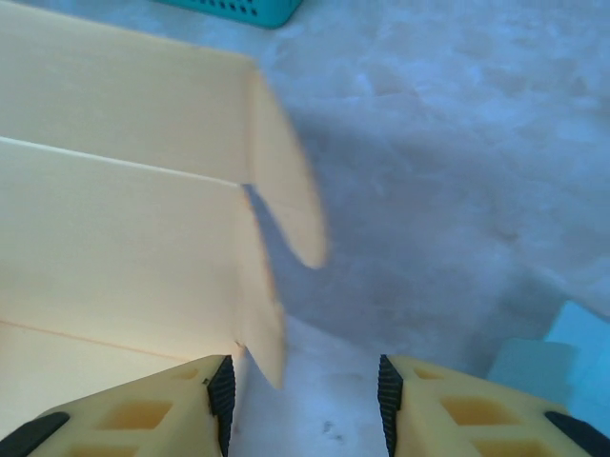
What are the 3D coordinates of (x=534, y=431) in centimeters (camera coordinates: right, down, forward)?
(3.6, 3.1, 5.8)

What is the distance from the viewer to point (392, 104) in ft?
0.926

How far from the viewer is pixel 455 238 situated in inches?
9.11

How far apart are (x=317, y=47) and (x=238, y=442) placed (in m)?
0.297

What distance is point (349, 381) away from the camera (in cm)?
20.1

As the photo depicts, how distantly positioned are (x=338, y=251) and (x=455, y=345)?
84 mm

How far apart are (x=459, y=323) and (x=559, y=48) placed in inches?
9.54

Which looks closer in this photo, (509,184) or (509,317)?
(509,317)

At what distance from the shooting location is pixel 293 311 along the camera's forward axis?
0.220m

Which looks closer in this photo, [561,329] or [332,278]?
[561,329]

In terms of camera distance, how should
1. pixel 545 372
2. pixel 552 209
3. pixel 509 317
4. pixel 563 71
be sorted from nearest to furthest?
pixel 545 372 < pixel 509 317 < pixel 552 209 < pixel 563 71

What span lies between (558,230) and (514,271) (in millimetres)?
41

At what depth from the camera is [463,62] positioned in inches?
11.62

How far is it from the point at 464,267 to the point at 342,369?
0.094 m

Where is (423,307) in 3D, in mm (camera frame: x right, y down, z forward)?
(68, 43, 215)

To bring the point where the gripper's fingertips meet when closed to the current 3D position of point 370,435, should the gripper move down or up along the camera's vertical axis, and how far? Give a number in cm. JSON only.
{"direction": "down", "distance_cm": 6.8}

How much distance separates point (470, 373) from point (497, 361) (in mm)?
25

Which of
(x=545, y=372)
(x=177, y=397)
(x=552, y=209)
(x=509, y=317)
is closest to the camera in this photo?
(x=177, y=397)

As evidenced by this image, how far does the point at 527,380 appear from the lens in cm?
15.5

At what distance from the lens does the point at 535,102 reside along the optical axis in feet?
0.892

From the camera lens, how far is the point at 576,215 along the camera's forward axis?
231 mm

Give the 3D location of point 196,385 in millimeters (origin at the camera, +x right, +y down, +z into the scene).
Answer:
(-21, 30, 74)

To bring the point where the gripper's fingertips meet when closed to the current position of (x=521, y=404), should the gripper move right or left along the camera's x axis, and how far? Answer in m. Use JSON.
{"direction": "right", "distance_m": 0.038}

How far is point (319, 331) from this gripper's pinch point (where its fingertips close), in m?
0.122

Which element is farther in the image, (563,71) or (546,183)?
(563,71)

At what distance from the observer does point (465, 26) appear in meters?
0.313

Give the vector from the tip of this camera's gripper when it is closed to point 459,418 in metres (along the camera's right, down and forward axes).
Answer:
(0.029, 0.000, -0.022)
